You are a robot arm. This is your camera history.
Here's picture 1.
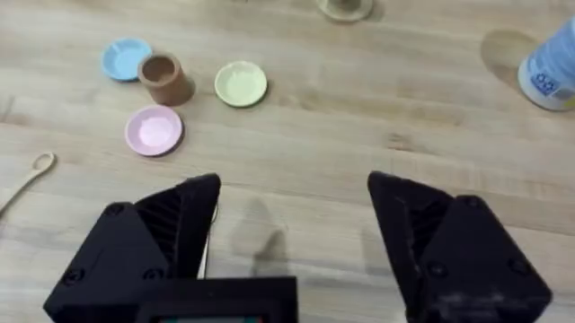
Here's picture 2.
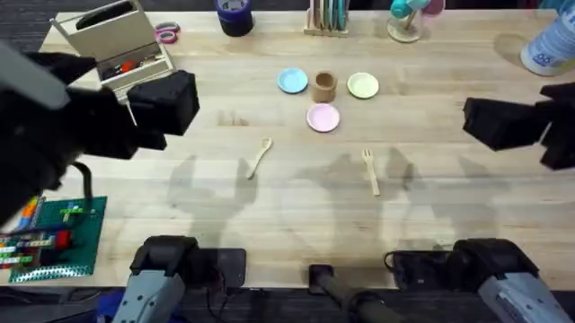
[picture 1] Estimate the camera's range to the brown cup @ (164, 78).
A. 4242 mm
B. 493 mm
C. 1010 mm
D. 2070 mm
B
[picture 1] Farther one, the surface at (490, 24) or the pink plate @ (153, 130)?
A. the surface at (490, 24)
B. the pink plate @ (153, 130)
A
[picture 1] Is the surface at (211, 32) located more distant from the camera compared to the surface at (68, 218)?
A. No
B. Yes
B
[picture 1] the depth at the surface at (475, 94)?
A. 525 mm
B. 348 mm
A
